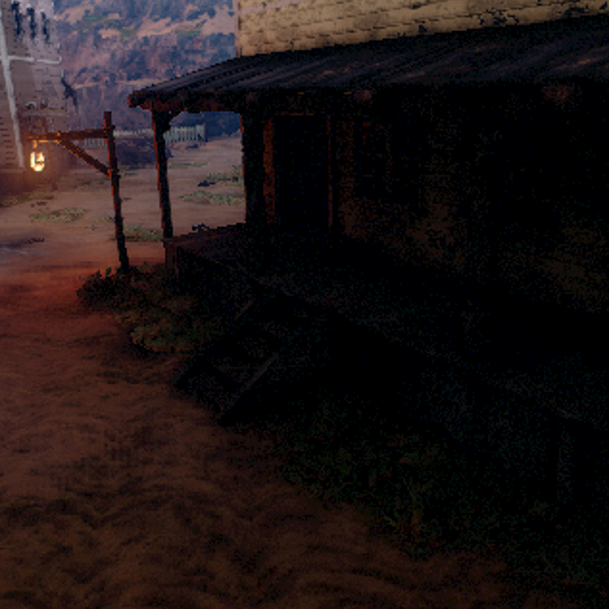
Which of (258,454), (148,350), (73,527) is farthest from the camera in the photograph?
(148,350)

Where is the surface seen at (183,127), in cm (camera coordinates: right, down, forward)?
(-787, -1135, 3789)

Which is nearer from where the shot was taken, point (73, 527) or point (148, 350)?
point (73, 527)

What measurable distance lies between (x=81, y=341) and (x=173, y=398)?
8.69 ft

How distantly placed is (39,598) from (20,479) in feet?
5.65

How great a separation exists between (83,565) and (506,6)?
727cm

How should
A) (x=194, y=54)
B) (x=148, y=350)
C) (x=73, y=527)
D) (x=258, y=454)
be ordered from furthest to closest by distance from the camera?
1. (x=194, y=54)
2. (x=148, y=350)
3. (x=258, y=454)
4. (x=73, y=527)

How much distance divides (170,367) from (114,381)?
31.3 inches

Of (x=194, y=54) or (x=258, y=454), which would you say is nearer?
(x=258, y=454)

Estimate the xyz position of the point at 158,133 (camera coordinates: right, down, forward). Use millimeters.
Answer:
(-2755, -3199, 10999)

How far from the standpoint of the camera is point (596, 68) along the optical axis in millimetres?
4468

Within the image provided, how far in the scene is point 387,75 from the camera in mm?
6125

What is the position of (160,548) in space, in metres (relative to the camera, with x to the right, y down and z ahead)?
(-1.29, 2.11, 5.39)

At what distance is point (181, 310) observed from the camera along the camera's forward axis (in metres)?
10.5

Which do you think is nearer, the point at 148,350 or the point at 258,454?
the point at 258,454

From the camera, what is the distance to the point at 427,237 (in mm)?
8939

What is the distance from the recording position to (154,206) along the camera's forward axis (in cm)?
1963

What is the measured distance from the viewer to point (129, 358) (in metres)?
8.95

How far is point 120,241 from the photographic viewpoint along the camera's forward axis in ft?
40.1

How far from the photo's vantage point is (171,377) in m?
8.39

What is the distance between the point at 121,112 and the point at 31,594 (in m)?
37.8

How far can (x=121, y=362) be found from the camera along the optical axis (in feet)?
29.0

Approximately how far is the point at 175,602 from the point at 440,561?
85.5 inches
